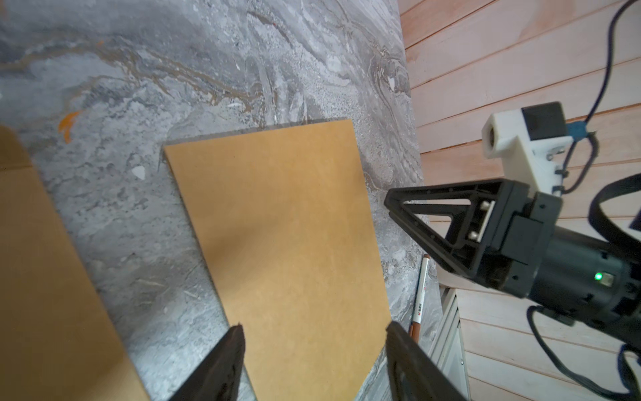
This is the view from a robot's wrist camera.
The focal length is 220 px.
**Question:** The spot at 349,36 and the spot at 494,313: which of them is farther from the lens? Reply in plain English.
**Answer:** It's the spot at 494,313.

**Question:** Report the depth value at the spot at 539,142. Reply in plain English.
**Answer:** Roughly 17.2 centimeters from the viewpoint.

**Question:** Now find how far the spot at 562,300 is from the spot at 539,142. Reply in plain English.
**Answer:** Looks like 10.7 centimeters.

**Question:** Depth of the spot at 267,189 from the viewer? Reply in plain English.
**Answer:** It's 15.1 centimeters away.

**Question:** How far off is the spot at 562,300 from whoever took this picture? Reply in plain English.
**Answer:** About 14.8 centimeters from the camera.

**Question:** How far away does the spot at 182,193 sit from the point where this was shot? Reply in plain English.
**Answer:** Around 11.5 centimeters.

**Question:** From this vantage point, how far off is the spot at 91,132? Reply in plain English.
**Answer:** Maybe 9.4 centimeters.

